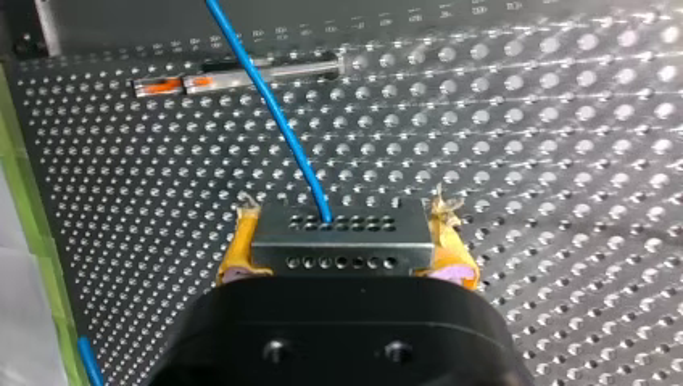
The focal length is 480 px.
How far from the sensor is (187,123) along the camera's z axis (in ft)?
1.360

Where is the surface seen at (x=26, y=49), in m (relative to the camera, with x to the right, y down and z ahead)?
(-0.300, -0.143, 0.461)

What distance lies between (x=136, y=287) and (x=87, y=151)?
0.484 feet

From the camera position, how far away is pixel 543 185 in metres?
0.309

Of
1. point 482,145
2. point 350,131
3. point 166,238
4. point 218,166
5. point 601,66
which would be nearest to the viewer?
point 601,66

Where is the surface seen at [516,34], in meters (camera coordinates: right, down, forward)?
(0.105, -0.098, 0.289)

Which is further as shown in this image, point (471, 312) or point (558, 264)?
point (558, 264)

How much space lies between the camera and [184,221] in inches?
17.82

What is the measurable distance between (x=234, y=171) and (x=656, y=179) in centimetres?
30.3

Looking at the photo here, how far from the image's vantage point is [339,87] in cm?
34.7

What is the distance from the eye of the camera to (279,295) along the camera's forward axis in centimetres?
8.4

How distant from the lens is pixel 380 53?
327mm

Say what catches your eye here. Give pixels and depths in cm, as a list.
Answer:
- perforated metal table (564, 161): 29.9 cm

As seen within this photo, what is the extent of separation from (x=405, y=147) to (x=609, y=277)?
156 mm

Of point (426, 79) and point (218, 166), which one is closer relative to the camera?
point (426, 79)

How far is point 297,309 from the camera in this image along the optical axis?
0.081 metres

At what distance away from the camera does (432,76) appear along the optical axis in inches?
12.47

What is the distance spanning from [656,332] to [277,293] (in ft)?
1.034
